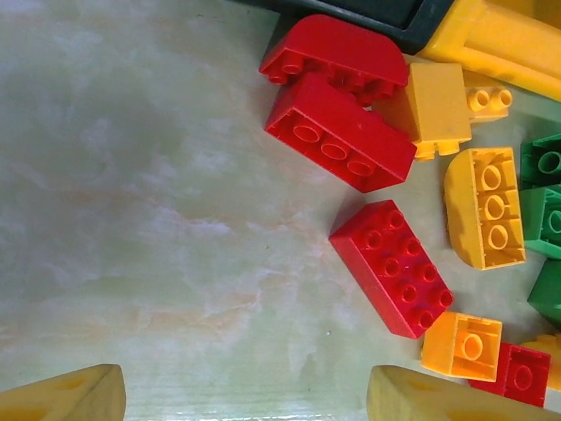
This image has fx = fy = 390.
[request] Turn this photo 90° to the right: does the long red lego at (375, 243) end up above or below the yellow-orange lego at (482, 195)?
[reply] Above.
[request] Were the wrist camera rolled upside down about its lens axis, would the yellow-orange lego at (482, 195) show up to the right or left of the long red lego at (375, 243)?
[reply] Left.
